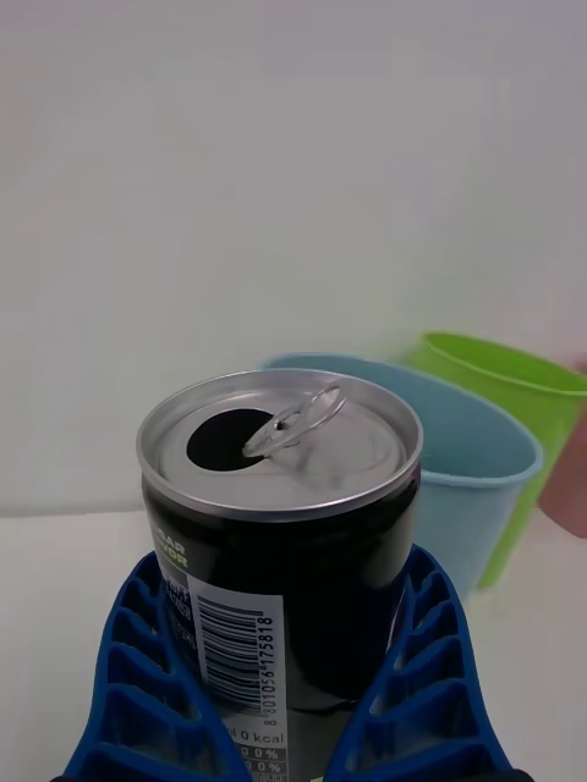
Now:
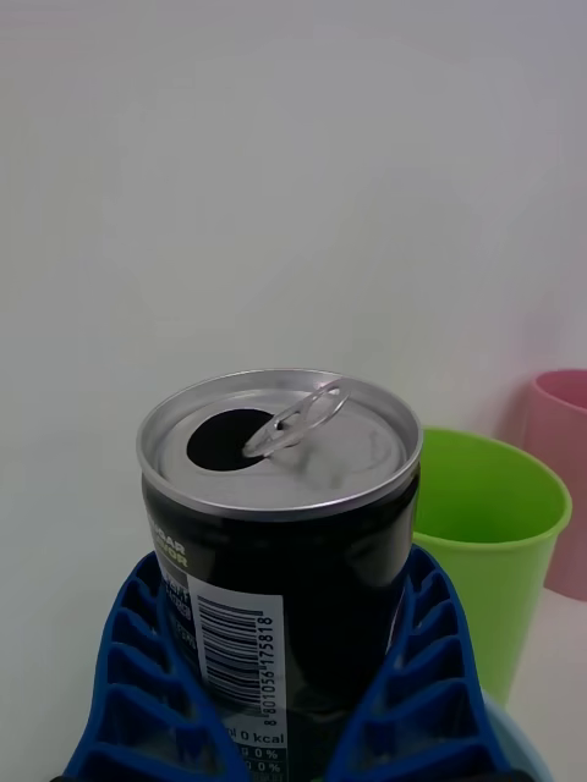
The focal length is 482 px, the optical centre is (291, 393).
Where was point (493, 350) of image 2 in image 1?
[567, 313]
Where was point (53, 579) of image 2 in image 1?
[218, 353]
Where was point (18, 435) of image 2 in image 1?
[233, 242]
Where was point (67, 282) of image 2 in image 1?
[290, 152]
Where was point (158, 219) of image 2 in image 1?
[354, 127]
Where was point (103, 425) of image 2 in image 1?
[280, 256]
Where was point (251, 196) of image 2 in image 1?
[415, 129]
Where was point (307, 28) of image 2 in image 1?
[484, 21]
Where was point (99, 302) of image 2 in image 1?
[304, 171]
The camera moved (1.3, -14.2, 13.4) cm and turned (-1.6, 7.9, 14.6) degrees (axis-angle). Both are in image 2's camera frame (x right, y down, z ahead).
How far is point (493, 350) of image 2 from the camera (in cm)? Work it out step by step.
In image 1: (567, 313)
Lens distortion: small
With the camera's turn undone = (567, 313) rotated by (1.6, -7.9, -14.6) degrees = (459, 249)
Parallax in y = 249 - 350 = -101 px
Pixels from centre = 249 - 393 = -144 px
Depth = (focal length * move down - pixels from centre * move ahead) / parallax = (482 * (-14.2) - (-144) * 13.4) / (-101) = (-6844.4 - (-1929.6)) / (-101) = -4914.8 / (-101) = 48.7 cm
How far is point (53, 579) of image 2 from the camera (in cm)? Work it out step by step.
In image 1: (218, 353)
Lens distortion: small
With the camera's turn undone = (218, 353) rotated by (1.6, -7.9, -14.6) degrees = (139, 367)
Parallax in y = 367 - 579 = -212 px
Pixels from centre = 367 - 393 = -26 px
Depth = (focal length * move down - pixels from centre * move ahead) / parallax = (482 * (-14.2) - (-26) * 13.4) / (-212) = (-6844.4 - (-348.4)) / (-212) = -6496 / (-212) = 30.6 cm
